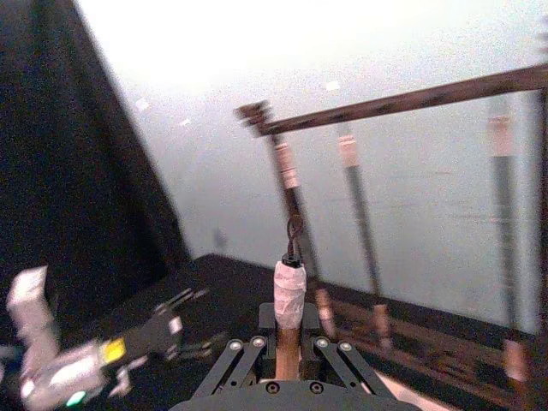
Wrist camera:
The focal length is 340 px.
Need to know how much deeper the surface at (62, 250) is than the surface at (363, 227). Use cm. 55.6 centimetres.
Which lies at a shorter distance from the camera: the surface at (165, 216) or the surface at (258, 46)? The surface at (258, 46).
Compute the norm of the vector from the surface at (402, 149) to the surface at (258, 46). Use cm. 29.2 centimetres.
